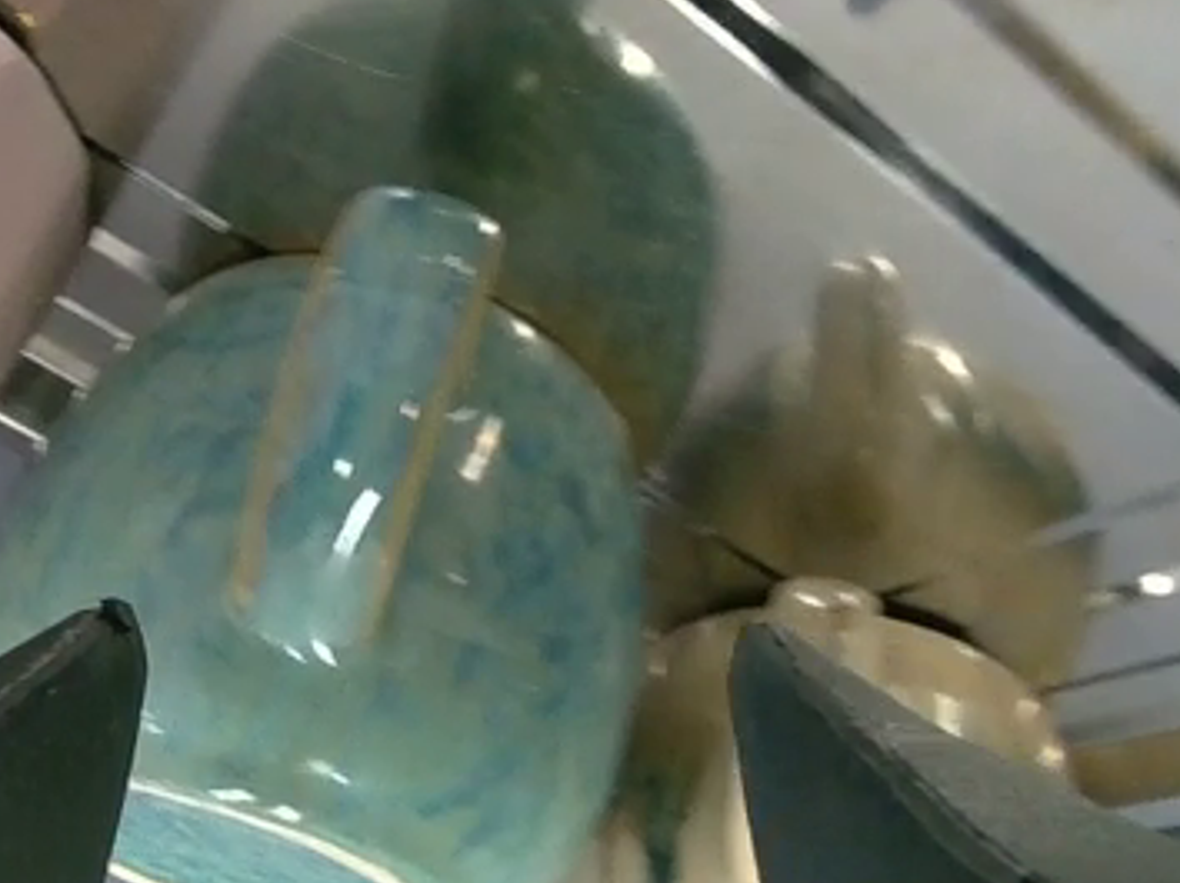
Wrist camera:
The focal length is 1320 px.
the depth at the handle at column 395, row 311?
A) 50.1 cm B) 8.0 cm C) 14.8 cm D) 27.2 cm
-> C
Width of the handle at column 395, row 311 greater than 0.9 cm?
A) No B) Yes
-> B
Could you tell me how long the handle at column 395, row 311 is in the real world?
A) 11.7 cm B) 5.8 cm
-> B
